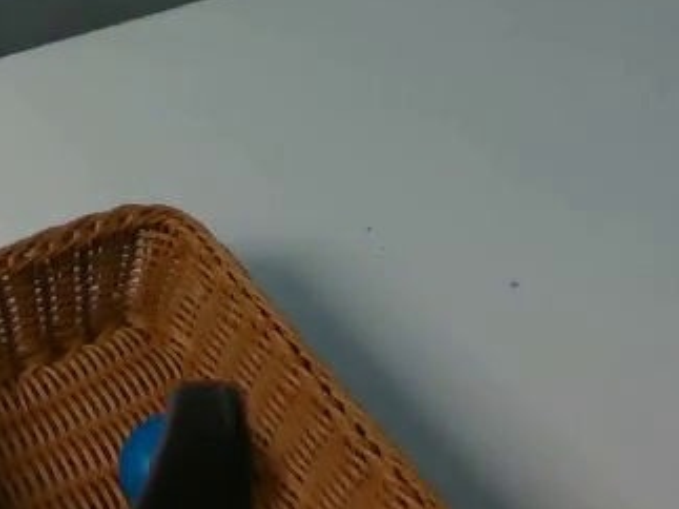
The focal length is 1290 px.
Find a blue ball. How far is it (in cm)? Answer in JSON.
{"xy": [141, 444], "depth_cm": 56.5}
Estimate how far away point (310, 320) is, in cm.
68.4
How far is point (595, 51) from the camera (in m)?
0.89
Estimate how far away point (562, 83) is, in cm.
85.9
